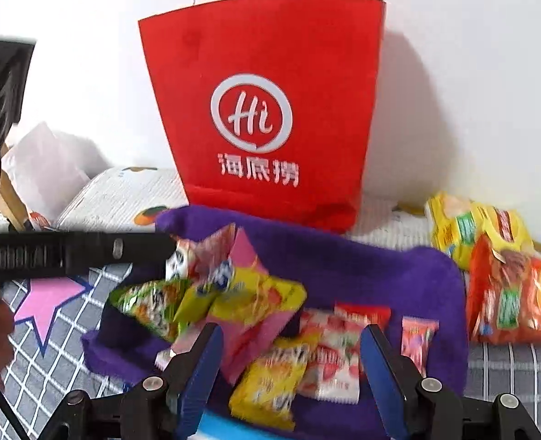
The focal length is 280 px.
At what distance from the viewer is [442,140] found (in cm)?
32.2

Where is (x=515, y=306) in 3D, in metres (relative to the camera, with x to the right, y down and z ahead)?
(0.254, 0.080, 0.199)

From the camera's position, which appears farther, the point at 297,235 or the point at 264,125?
the point at 297,235

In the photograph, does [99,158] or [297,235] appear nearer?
[297,235]

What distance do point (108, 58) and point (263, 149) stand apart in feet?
1.161

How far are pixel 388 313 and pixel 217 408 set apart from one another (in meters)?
0.178

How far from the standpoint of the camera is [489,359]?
0.659 feet

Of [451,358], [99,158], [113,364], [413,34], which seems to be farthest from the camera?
[99,158]

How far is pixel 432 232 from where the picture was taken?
1.059ft

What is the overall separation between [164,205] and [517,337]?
1.652ft

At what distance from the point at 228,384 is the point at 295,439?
0.274ft

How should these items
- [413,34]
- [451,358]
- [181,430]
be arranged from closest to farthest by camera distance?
[181,430] → [451,358] → [413,34]

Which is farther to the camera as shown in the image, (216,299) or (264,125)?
(264,125)

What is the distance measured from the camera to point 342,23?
0.173 metres

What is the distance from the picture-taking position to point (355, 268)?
0.286 meters

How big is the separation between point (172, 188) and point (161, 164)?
8.2 cm

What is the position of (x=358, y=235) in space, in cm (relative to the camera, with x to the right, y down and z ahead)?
(11.3, 1.8, 34.9)

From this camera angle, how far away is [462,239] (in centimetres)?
26.8

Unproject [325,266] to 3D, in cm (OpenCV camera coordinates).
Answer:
(5.9, 5.0, 29.6)

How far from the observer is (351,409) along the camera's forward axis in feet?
0.631

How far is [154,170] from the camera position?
1.616 feet

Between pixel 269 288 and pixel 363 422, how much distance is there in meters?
0.142

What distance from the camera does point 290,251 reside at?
0.308 meters
